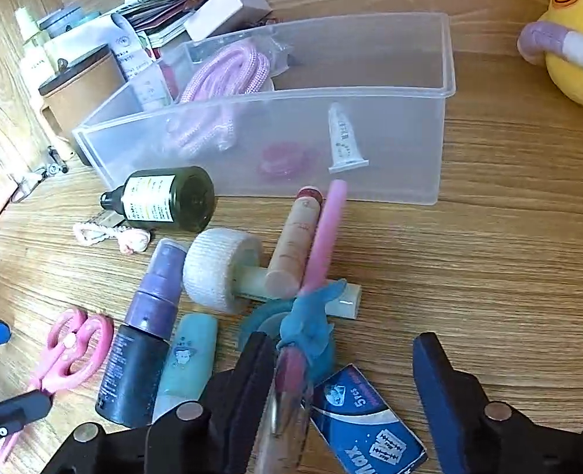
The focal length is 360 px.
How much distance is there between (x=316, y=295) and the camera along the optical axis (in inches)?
5.58

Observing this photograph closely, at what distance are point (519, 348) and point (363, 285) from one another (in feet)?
0.26

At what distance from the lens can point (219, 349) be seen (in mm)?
165

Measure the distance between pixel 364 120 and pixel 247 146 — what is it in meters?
0.07

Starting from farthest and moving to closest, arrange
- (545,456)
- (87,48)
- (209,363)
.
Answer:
(87,48)
(209,363)
(545,456)

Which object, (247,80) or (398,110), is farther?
(247,80)

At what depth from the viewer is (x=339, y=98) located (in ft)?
0.52

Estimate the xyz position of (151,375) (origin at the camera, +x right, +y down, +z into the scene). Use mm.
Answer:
(-62, 58, 141)

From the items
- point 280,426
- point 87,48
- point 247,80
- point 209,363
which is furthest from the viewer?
point 87,48

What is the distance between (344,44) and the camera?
0.28 metres

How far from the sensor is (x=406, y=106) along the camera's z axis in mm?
149

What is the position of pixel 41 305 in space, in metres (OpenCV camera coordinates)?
(-0.197, 0.049, 0.228)

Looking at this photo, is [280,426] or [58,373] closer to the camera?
[280,426]

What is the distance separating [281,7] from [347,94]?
298 mm

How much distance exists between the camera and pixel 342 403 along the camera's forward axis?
12.3 cm

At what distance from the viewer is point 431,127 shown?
15.3 centimetres

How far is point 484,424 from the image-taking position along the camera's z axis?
0.06 meters

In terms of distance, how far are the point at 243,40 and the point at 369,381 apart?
0.969ft

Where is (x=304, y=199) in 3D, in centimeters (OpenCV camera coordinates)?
(0.7, -2.0, 19.0)

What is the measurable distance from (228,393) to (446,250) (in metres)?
0.13

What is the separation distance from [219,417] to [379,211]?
6.03 inches

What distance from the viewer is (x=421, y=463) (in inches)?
3.98

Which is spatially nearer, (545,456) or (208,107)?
(545,456)
